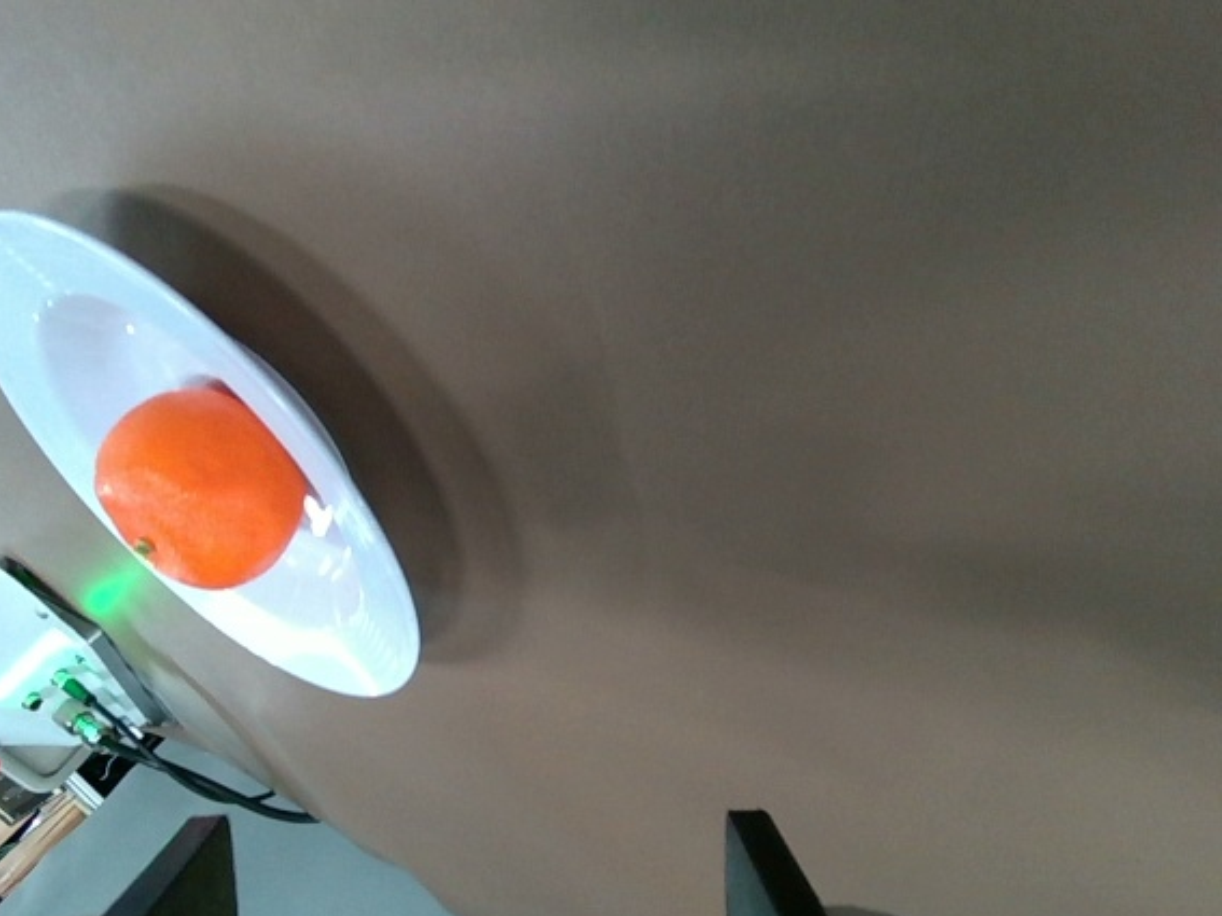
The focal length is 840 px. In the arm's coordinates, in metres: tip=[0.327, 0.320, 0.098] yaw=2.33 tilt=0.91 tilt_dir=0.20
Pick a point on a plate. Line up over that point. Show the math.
Plate: pixel (85, 335)
Spot straight below the gripper: (698, 519)
Error right in the picture ≈ -0.230 m
Error up in the picture ≈ -0.019 m (measured parallel to the ground, though from here the point appears above the landing spot)
Picture right, in the arm's axes = (cos(yaw), sin(yaw)) = (cos(2.33), sin(2.33)) = (-0.688, 0.725)
Picture up, in the arm's axes = (-sin(yaw), cos(yaw)) = (-0.725, -0.688)
Move = error right × picture right + error up × picture up = -0.230 × (-0.688, 0.725) + (-0.019) × (-0.725, -0.688) = (0.172, -0.154) m
Target = tip + move = (0.327, 0.320) + (0.172, -0.154) = (0.499, 0.166) m
Length of the move = √(0.172² + (-0.154)²) = 0.231 m
Already lined up (within 0.02 m)? 0.231 ≥ 0.02, so no
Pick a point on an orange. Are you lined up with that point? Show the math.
Orange: pixel (199, 486)
Spot straight below the gripper: (698, 519)
Error right in the picture ≈ -0.155 m
Error up in the picture ≈ -0.037 m (measured parallel to the ground, though from here the point appears above the landing spot)
Picture right, in the arm's axes = (cos(yaw), sin(yaw)) = (cos(2.33), sin(2.33)) = (-0.688, 0.725)
Picture up, in the arm's axes = (-sin(yaw), cos(yaw)) = (-0.725, -0.688)
Move = error right × picture right + error up × picture up = -0.155 × (-0.688, 0.725) + (-0.037) × (-0.725, -0.688) = (0.133, -0.087) m
Target = tip + move = (0.327, 0.320) + (0.133, -0.087) = (0.460, 0.233) m
Length of the move = √(0.133² + (-0.087)²) = 0.159 m
Lined up (within 0.02 m)? 0.159 ≥ 0.02, so no
